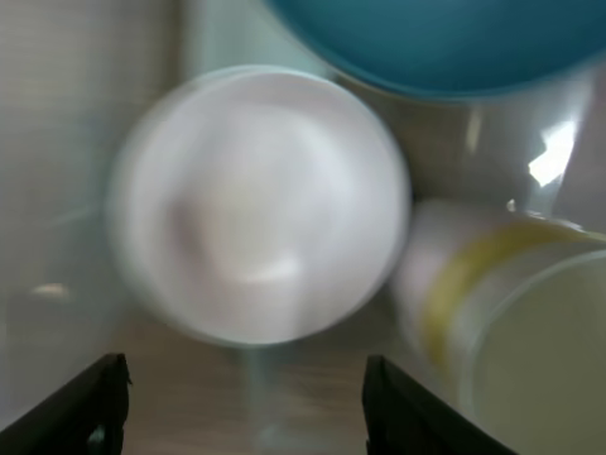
For the blurred white bowl @ <260, 204> versus the cream cup @ <551, 330>, the item nearer the tool tip is the cream cup.
